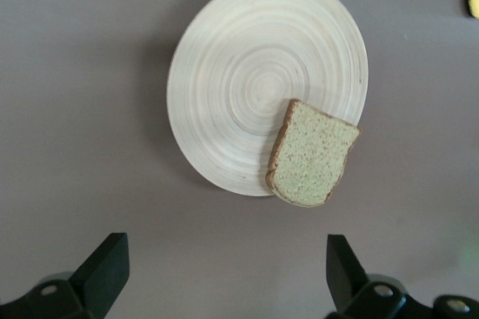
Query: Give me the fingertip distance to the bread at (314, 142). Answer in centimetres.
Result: 35.1 centimetres
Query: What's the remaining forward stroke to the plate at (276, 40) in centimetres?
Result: 31.3 centimetres
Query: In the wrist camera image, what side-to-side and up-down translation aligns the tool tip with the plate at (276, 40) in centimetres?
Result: right 4.7 centimetres, up 15.4 centimetres
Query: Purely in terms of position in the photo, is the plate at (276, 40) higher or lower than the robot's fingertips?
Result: higher
